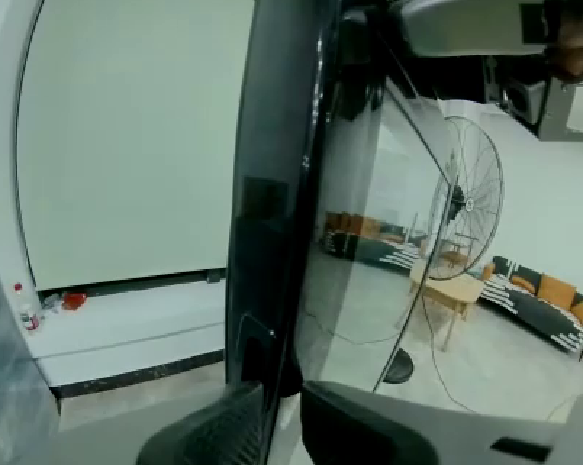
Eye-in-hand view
If I drew a straight line from the surface at <258, 293> to the surface at <282, 177>, how long would it be (m)? -> roughly 0.049 m
Give me the range from the camera to the surface at <282, 177>. Use m. -> roughly 0.085 m
which one closer to camera, the surface at <258, 293> or the surface at <129, 235>? -> the surface at <258, 293>
What's the camera depth reading for the surface at <116, 112> (m)? -> roughly 0.721 m
What depth does the camera see the surface at <474, 287> at (m)? -> roughly 1.635 m
What's the z-distance of the surface at <148, 273> from the camera (m)? -> roughly 0.950 m
how far the surface at <474, 287> from the surface at <148, 273>
Use m. -> roughly 2.491 m
How far is the surface at <441, 381> from where the picture was taken (m)? -> roughly 1.100 m
